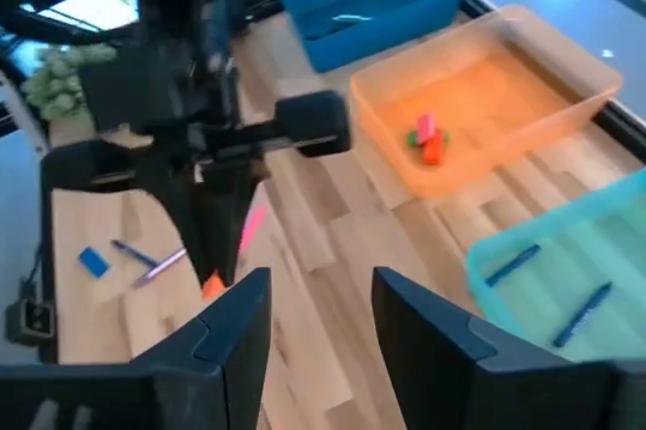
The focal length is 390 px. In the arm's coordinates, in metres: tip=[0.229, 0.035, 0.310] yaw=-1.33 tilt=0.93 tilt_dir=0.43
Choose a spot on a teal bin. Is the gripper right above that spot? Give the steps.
Teal bin: pixel (571, 301)
Where the gripper would land: (382, 400)
Offset right in the image ≈ 0.196 m
Offset up in the image ≈ 0.087 m
Image right, in the arm's axes = (cos(yaw), sin(yaw)) = (cos(-1.33), sin(-1.33)) = (0.238, -0.971)
Image up, in the arm's axes = (-sin(yaw), cos(yaw)) = (0.971, 0.238)
Move = offset right · image right + offset up · image up = 0.196 · (0.238, -0.971) + 0.087 · (0.971, 0.238) = (0.131, -0.170) m
New position = tip + move = (0.229, 0.035) + (0.131, -0.170) = (0.360, -0.135) m
Length of the move = √(0.131² + (-0.170)²) = 0.215 m
Lined up (within 0.02 m)? 0.215 ≥ 0.02, so no
